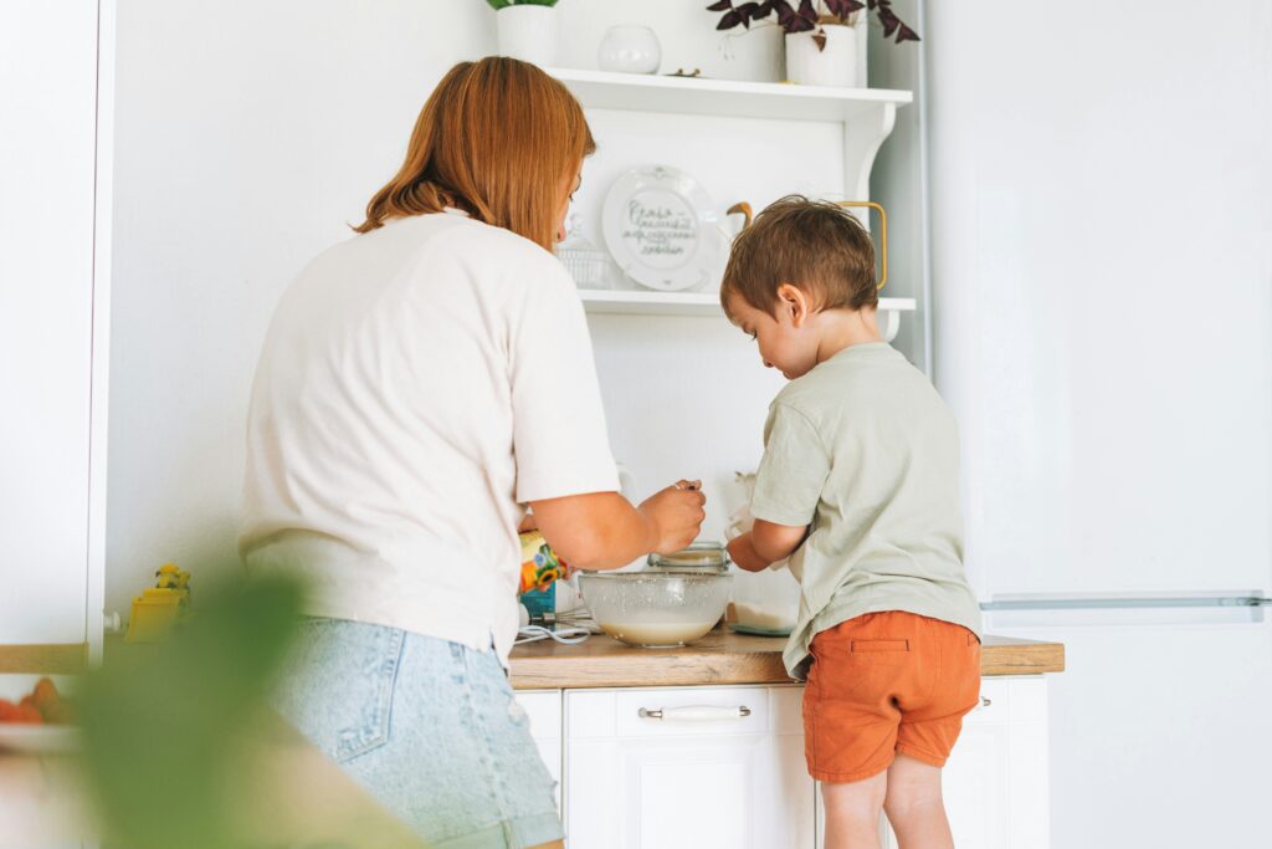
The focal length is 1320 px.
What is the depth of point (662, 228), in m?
2.21
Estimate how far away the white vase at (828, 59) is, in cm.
220.9
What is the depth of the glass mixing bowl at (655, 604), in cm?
170.3
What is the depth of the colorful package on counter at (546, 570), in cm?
174.7
